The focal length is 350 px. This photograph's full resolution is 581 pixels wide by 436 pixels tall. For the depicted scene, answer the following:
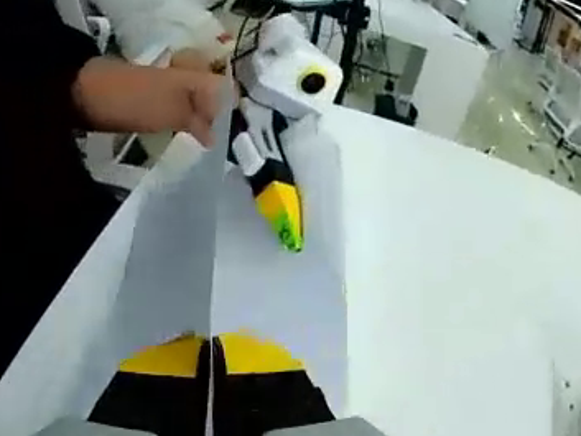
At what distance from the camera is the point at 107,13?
3.623ft

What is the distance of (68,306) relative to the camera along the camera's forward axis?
25.8 centimetres

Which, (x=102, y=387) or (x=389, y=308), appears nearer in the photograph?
(x=102, y=387)

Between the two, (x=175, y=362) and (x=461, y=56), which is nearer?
(x=175, y=362)

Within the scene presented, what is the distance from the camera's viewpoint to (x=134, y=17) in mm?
1123

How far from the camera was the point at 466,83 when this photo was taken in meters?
1.737

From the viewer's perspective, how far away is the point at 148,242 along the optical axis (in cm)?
33.0

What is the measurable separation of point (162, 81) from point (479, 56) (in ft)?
6.302

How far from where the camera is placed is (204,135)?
0.338m

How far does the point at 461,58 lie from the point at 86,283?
2037 millimetres

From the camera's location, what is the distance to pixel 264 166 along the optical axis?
25.6 cm

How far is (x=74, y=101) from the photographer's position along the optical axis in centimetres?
34.6

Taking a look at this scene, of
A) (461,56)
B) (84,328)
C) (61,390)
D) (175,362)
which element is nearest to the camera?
(175,362)

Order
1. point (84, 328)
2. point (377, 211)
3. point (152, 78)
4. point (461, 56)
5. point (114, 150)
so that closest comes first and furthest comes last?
point (84, 328) < point (152, 78) < point (377, 211) < point (114, 150) < point (461, 56)

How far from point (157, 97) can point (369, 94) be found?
7.737 feet

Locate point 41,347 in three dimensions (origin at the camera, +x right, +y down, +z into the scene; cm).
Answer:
(-20.0, 11.9, 22.4)

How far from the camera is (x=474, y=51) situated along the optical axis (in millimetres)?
1596

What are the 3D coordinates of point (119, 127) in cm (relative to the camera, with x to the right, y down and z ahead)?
(-20.3, -10.8, 36.9)

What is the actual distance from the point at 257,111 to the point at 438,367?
300 mm

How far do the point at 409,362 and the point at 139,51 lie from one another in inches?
52.78

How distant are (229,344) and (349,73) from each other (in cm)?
90.5

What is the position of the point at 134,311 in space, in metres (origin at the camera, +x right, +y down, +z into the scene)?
(-0.133, 0.086, 0.276)

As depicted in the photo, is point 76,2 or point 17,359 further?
point 76,2
